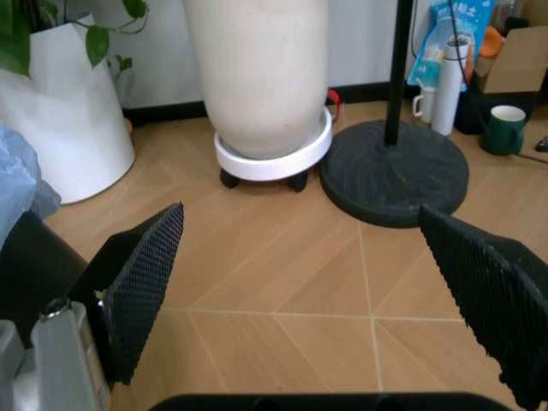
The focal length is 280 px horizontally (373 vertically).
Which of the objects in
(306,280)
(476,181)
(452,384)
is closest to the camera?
(452,384)

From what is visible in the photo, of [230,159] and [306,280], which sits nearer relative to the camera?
[306,280]

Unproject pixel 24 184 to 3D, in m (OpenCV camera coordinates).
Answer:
(-0.215, -0.014, 0.239)

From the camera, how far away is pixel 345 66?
1158 mm

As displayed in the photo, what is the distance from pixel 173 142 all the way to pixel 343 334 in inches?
37.73

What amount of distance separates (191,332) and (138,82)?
106.0 centimetres

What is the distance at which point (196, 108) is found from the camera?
4.328 feet

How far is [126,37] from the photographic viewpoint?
3.997 feet

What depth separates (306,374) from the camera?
0.515 m

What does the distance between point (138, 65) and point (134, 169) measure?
0.420 metres

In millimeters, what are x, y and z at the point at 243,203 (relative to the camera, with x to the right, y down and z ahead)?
(-87, -7, 869)

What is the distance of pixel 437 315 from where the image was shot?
0.554m

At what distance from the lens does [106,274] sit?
8.2 cm

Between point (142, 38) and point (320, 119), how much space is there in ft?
2.836

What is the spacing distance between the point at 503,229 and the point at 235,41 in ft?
2.378

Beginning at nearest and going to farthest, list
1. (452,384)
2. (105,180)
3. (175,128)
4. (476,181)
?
(452,384), (476,181), (105,180), (175,128)

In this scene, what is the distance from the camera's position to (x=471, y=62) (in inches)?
35.09

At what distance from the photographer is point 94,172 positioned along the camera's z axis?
0.981 m

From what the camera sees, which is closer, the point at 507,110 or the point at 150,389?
the point at 150,389

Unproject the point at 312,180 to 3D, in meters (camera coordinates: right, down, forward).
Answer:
(0.133, -0.063, 0.893)

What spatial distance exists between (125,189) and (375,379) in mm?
935

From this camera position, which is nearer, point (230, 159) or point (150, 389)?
point (150, 389)

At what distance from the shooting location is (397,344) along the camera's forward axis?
529 mm
